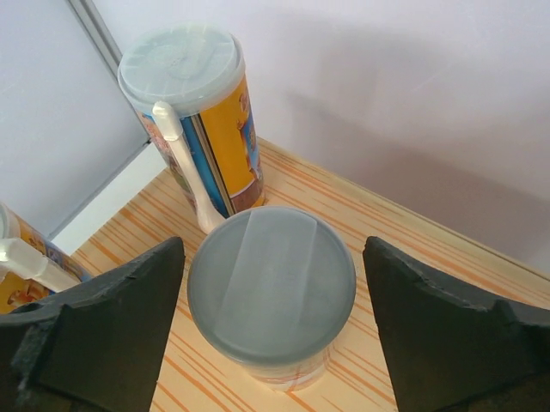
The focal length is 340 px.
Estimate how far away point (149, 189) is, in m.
0.304
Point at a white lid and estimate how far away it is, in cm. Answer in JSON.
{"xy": [187, 66], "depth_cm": 17.0}
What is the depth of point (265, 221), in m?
0.141
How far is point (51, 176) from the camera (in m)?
0.678
